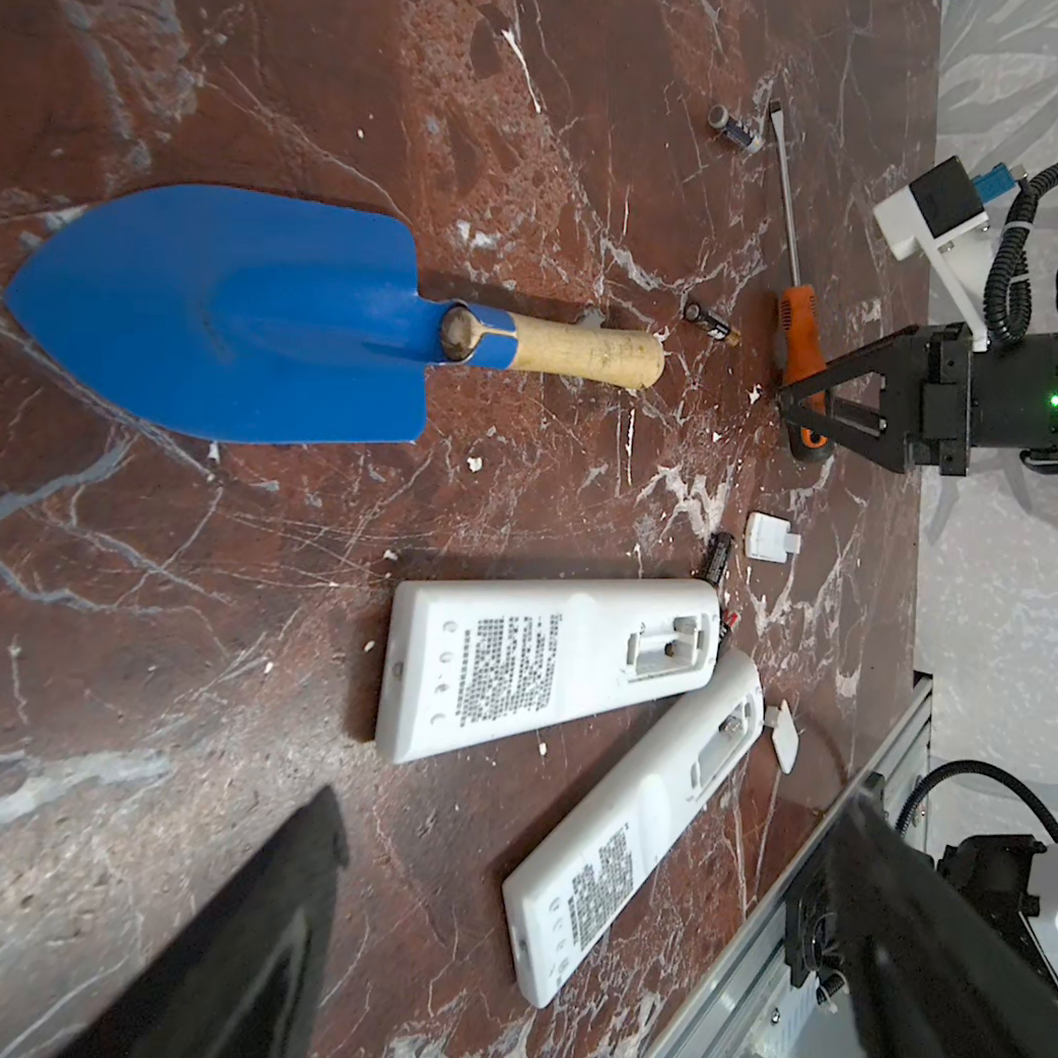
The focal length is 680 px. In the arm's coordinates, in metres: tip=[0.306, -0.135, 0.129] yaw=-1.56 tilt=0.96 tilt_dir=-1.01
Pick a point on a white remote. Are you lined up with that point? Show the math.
White remote: at (503, 654)
Where the gripper would land if lowered straight down: (201, 663)
Error right in the image ≈ 0.087 m
Error up in the image ≈ -0.015 m
Image right, in the arm's axes = (cos(yaw), sin(yaw)) = (cos(-1.56), sin(-1.56)) = (0.011, -1.000)
Image up, in the arm's axes = (-sin(yaw), cos(yaw)) = (1.000, 0.011)
Move = error right × image right + error up × image up = 0.087 × (0.011, -1.000) + (-0.015) × (1.000, 0.011) = (-0.014, -0.087) m
Goal = tip + move = (0.306, -0.135) + (-0.014, -0.087) = (0.292, -0.222) m
Distance to move = √((-0.014)² + (-0.087)²) = 0.088 m
Lined up (within 0.02 m)? 0.088 ≥ 0.02, so no
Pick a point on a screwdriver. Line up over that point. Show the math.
Screwdriver: at (801, 299)
Where the gripper would land if lowered straight down: (201, 663)
Error right in the image ≈ 0.339 m
Error up in the image ≈ 0.129 m
Image right, in the arm's axes = (cos(yaw), sin(yaw)) = (cos(-1.56), sin(-1.56)) = (0.011, -1.000)
Image up, in the arm's axes = (-sin(yaw), cos(yaw)) = (1.000, 0.011)
Move = error right × image right + error up × image up = 0.339 × (0.011, -1.000) + 0.129 × (1.000, 0.011) = (0.133, -0.338) m
Goal = tip + move = (0.306, -0.135) + (0.133, -0.338) = (0.439, -0.473) m
Distance to move = √(0.133² + (-0.338)²) = 0.363 m
Already lined up (within 0.02 m)? 0.363 ≥ 0.02, so no
